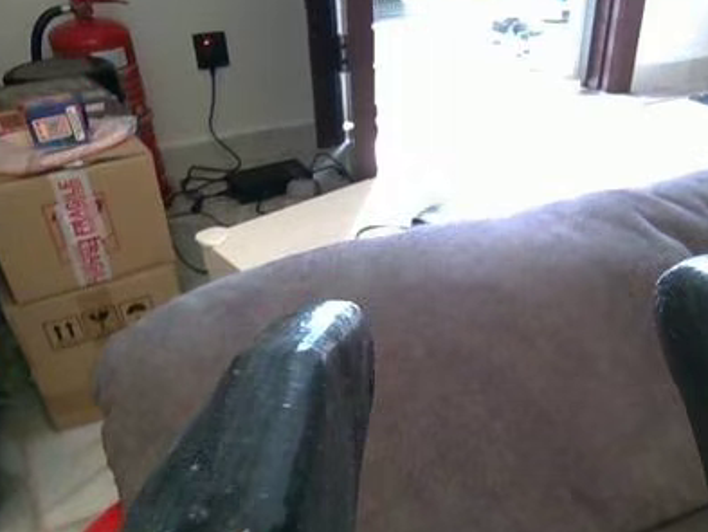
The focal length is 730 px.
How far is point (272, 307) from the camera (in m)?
0.45
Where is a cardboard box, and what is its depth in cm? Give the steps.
Location: (81, 228)
Edge pixels: (57, 172), (85, 286)
Apparent size = sqrt((85 - 57)^2 + (286 - 172)^2) = 117 px
Physical size: about 16.7 cm
Depth = focal length * physical size / apparent size = 730 * 16.7 / 117 = 104.2 cm
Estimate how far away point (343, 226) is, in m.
0.99
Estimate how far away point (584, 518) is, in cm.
45.8
